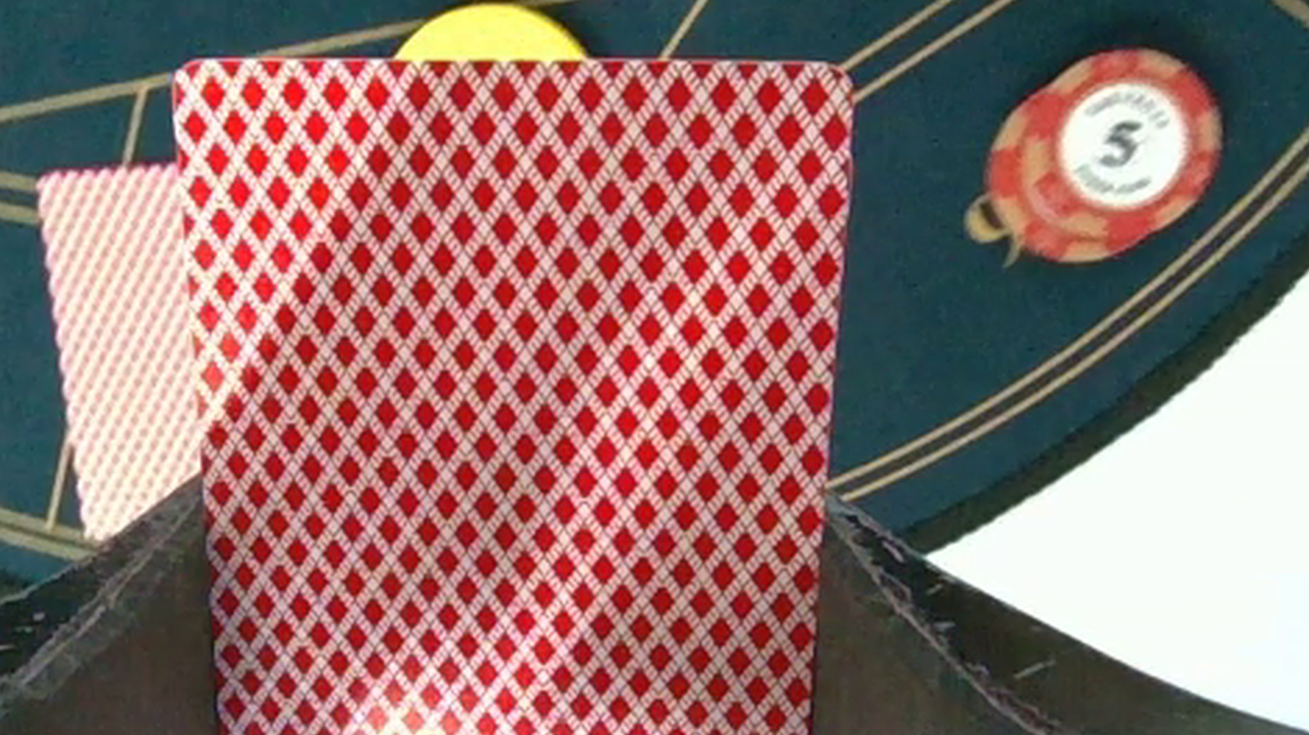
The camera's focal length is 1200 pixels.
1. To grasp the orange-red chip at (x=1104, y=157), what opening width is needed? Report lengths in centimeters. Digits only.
4.5
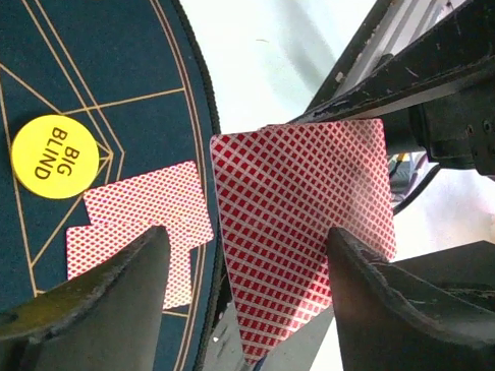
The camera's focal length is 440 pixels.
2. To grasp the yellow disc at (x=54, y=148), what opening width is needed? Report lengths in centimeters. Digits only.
4.9
